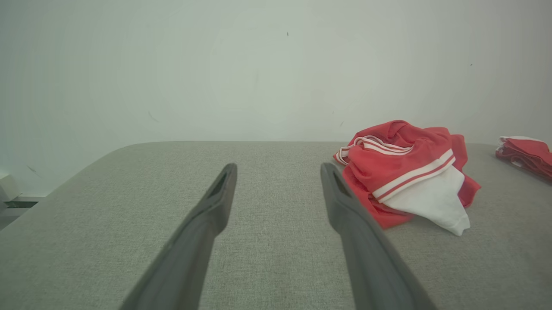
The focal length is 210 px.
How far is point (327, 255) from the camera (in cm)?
23.1
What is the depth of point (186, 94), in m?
0.618
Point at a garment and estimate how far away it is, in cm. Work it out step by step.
Pixel: (405, 159)
Endpoints: (344, 170), (475, 182)
Size in the image = √((475 − 344)² + (182 − 170)²) = 132 px
True size ≈ 19.3 cm
Distance from the camera = focal length × true size / size in the image = 210 × 19.3 / 132 = 30.7 cm
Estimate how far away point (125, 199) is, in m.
0.306
